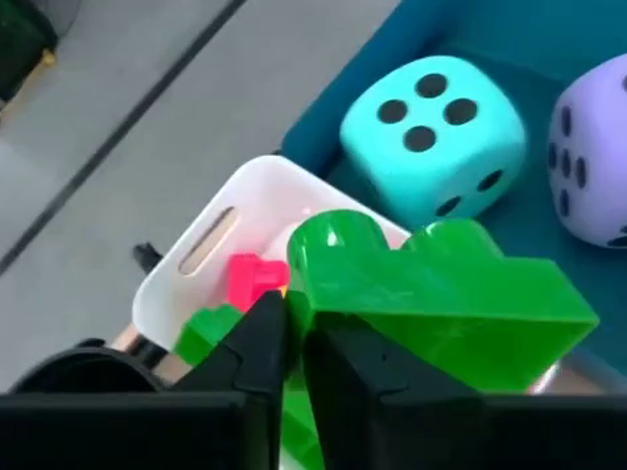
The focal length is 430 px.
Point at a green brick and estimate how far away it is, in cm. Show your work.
Pixel: (485, 310)
Edge pixels: (290, 266), (590, 329)
Span in pixels = sqrt((590 - 290)^2 + (329 - 266)^2) = 307 px
Physical span ≈ 6.6 cm
Depth = focal length * physical span / span in pixels = 430 * 6.6 / 307 = 9.2 cm
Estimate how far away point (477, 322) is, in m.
0.090
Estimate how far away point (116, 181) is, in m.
1.745
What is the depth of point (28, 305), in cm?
168.1
